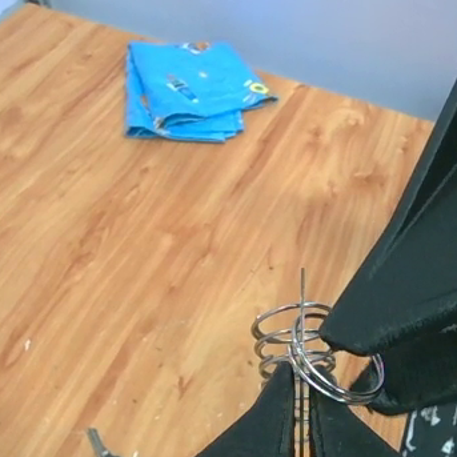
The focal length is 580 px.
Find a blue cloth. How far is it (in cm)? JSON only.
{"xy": [193, 87], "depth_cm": 76.2}
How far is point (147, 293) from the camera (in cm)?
58.0
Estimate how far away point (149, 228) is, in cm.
63.1
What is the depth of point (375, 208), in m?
0.695
